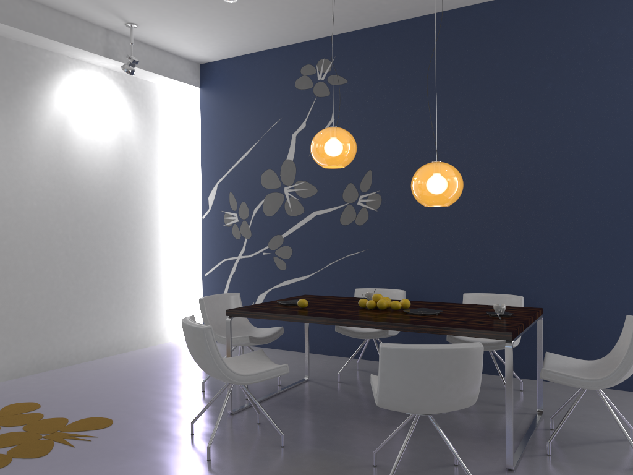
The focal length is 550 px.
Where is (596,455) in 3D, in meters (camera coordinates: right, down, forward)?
(1.67, 1.30, 3.28)

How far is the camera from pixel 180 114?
7.06 metres

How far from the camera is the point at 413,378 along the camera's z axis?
2626mm

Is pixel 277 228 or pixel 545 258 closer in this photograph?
pixel 545 258

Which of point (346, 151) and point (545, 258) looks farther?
point (545, 258)

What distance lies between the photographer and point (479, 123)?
518 centimetres

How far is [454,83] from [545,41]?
2.81ft

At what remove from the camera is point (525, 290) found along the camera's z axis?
499 centimetres

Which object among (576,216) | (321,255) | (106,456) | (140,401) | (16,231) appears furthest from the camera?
(321,255)

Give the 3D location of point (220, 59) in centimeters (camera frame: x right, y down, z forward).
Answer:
(-118, -219, 676)

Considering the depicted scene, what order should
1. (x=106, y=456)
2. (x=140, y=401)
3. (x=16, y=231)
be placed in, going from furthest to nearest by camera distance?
(x=16, y=231), (x=140, y=401), (x=106, y=456)

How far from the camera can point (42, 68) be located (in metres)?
5.42

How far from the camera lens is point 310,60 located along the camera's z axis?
20.1 ft

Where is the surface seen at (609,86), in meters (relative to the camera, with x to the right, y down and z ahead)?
(2.48, -1.28, 4.63)

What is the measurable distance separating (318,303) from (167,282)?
3082 mm

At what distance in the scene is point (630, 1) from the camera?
14.9 feet

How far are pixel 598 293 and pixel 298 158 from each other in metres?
3.33

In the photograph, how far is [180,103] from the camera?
7065 millimetres

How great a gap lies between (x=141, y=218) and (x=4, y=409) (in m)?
2.76

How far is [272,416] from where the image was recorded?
13.2 feet

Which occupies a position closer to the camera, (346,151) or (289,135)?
(346,151)

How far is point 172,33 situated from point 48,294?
3002mm

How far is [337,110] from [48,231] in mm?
3223
